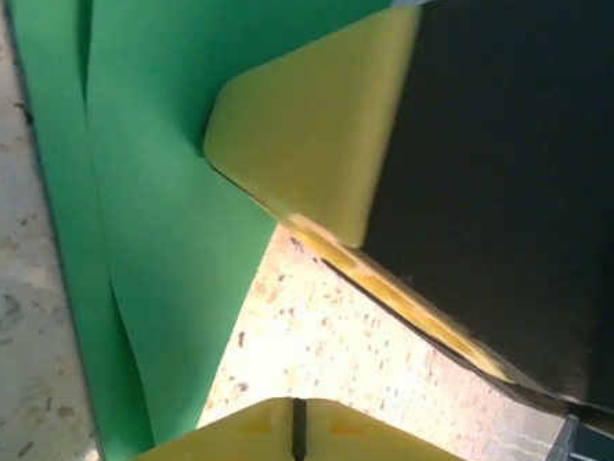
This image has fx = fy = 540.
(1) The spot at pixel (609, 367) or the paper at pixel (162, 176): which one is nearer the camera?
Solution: The spot at pixel (609, 367) is closest.
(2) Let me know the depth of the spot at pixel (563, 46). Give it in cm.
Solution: I'd estimate 7.2 centimeters.
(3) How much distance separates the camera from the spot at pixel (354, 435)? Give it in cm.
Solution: 7.6 centimeters from the camera.
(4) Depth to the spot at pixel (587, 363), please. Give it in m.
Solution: The camera is 0.069 meters from the spot at pixel (587, 363).
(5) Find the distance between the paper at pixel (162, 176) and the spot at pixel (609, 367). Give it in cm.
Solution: The distance is about 7.2 centimeters.
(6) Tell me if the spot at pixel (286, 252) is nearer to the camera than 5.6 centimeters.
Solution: No
